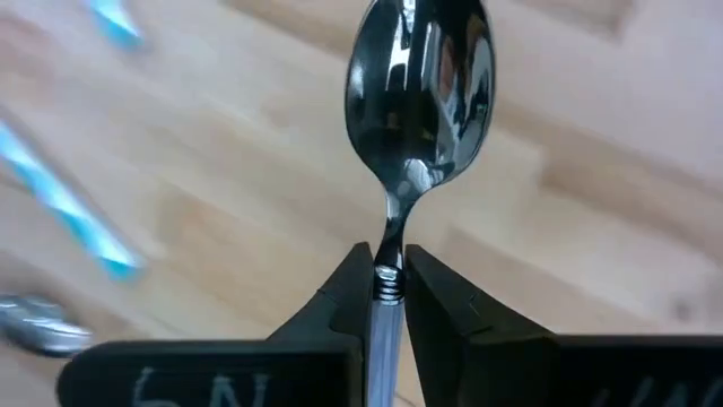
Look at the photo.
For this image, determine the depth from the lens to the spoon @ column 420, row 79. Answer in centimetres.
Roughly 9.6 cm.
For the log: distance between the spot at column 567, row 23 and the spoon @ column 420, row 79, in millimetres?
Roughly 79 mm.
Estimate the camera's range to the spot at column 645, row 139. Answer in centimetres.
Roughly 13.4 cm.
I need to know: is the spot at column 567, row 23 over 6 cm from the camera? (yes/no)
Yes.
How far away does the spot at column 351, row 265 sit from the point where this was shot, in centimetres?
Roughly 8.8 cm.
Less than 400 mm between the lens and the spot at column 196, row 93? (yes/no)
Yes.
